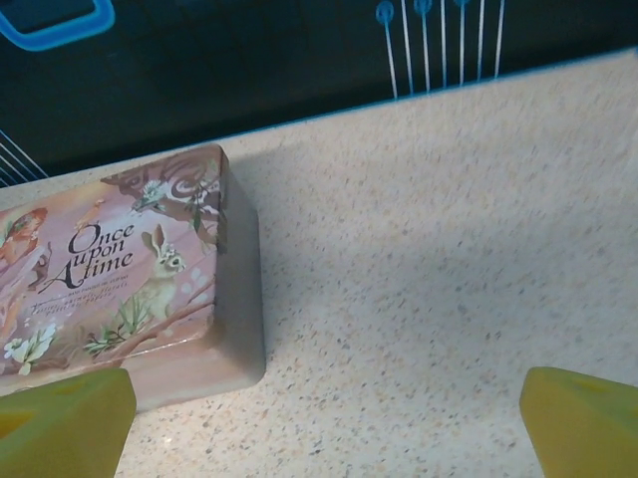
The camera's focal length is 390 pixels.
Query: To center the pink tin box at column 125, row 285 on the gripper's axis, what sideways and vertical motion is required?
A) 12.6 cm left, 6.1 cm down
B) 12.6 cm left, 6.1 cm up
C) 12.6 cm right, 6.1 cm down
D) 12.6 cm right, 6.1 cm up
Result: A
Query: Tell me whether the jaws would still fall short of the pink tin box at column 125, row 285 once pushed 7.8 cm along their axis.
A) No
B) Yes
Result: B
